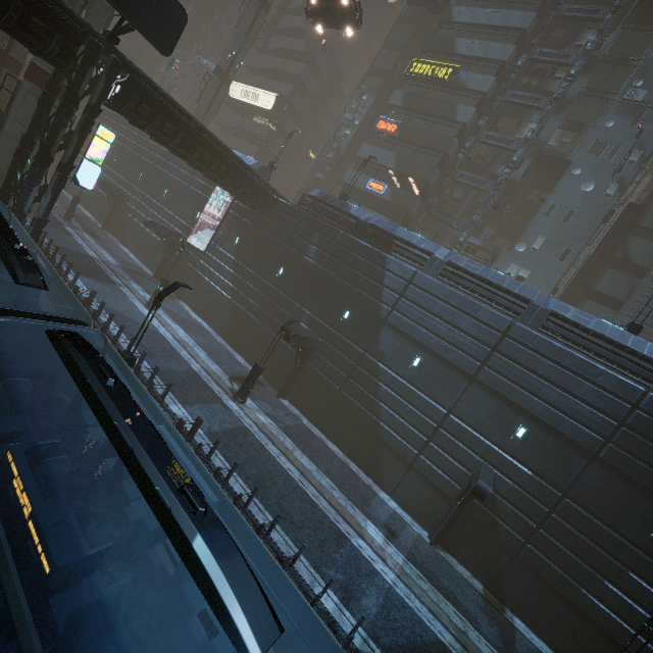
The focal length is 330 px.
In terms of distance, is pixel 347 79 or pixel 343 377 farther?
pixel 347 79

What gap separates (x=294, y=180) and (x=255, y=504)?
4987 centimetres

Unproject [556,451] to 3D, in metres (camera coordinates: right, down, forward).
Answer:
(11.01, 5.98, 15.62)

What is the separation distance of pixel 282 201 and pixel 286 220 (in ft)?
5.90

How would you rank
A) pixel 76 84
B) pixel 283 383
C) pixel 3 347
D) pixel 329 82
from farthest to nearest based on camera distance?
pixel 329 82
pixel 283 383
pixel 76 84
pixel 3 347

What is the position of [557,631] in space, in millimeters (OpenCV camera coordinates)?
(10352, 13642, 14625)

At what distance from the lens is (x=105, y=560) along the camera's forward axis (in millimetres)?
5043

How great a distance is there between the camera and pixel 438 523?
669 inches

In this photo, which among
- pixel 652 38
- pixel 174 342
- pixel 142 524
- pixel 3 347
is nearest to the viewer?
pixel 142 524

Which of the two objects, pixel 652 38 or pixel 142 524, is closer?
pixel 142 524

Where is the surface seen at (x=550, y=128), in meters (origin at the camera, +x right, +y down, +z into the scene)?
(20.06, -17.78, 29.25)

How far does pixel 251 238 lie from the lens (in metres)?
26.8

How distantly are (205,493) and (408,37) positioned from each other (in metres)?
47.3

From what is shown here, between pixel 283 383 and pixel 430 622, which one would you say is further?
pixel 283 383

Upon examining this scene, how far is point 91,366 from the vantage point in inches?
219

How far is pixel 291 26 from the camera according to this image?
45156mm

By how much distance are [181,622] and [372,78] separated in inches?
1830

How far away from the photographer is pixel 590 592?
1424cm

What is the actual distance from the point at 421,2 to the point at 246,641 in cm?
4970

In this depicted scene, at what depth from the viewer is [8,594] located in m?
3.91

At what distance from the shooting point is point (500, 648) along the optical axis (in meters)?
12.9

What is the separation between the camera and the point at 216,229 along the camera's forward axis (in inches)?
1100

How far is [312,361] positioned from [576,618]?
17733 mm
